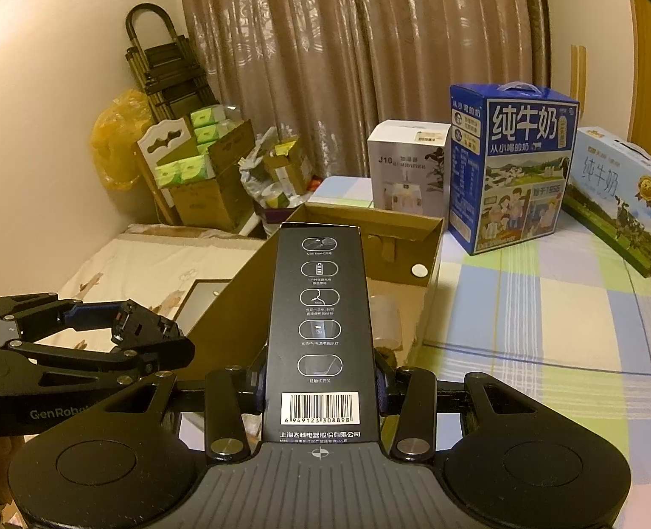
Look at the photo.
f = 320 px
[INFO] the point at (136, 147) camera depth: 46 inches
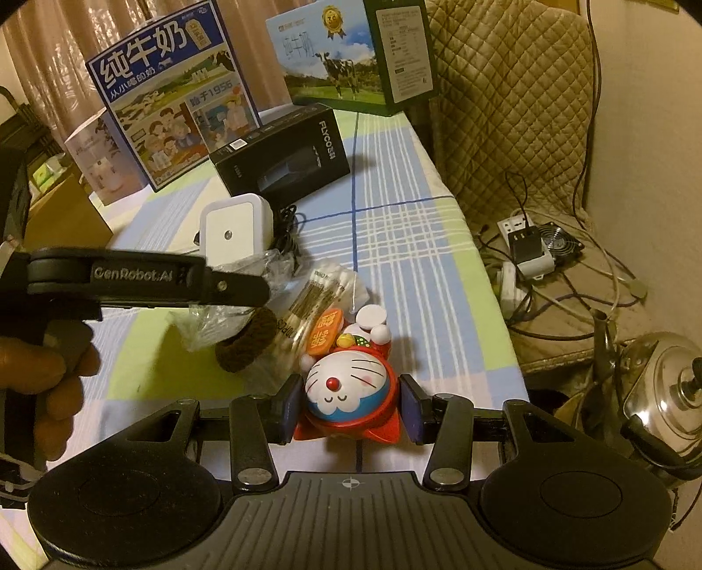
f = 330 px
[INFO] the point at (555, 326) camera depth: 20 inches
